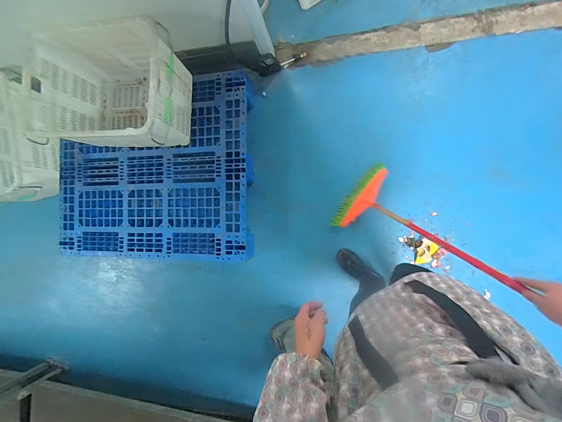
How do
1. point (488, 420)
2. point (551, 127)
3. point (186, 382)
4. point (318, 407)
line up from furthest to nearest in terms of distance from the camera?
point (186, 382) > point (551, 127) > point (318, 407) > point (488, 420)

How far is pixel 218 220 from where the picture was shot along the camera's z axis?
132.6cm

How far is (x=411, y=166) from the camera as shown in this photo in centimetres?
126.1

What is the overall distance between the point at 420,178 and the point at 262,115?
2.894 ft

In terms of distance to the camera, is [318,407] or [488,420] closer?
[488,420]

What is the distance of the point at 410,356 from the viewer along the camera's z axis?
0.39 meters

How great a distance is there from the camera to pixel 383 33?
127.6 cm

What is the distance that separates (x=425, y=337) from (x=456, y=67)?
1.40 meters

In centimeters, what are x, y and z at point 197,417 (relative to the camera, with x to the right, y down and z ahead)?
(-48.2, 117.9, 144.7)

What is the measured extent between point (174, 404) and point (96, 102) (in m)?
1.76

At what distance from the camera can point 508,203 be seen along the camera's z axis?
1.21m

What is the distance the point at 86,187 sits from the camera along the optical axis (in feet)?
4.71

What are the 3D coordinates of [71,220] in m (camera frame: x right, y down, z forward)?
(-1.192, 0.052, 1.433)

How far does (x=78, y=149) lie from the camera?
1.44 meters

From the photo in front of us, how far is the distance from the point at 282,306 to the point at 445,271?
0.86 m

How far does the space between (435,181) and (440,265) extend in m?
0.41

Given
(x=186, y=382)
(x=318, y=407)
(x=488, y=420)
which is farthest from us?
(x=186, y=382)

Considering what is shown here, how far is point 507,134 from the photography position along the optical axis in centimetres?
118.9

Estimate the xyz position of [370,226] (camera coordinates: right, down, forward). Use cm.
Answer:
(45.6, 8.2, 129.8)

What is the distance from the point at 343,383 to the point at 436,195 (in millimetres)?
1093

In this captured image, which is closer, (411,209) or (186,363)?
(411,209)

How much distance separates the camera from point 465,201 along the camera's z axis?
1.22 metres

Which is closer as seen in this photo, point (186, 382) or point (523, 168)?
point (523, 168)
